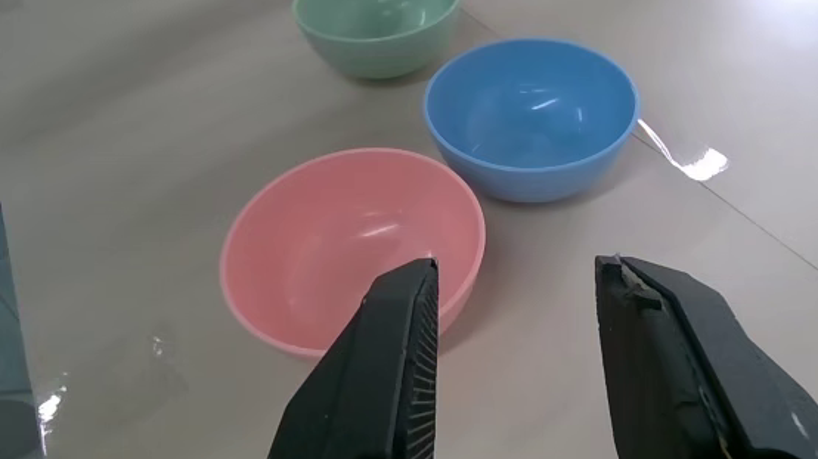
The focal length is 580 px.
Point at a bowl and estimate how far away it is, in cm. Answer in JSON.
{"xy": [377, 6], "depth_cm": 50.2}
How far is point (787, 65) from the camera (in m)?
0.463
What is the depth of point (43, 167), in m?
0.422
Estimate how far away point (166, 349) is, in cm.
32.1
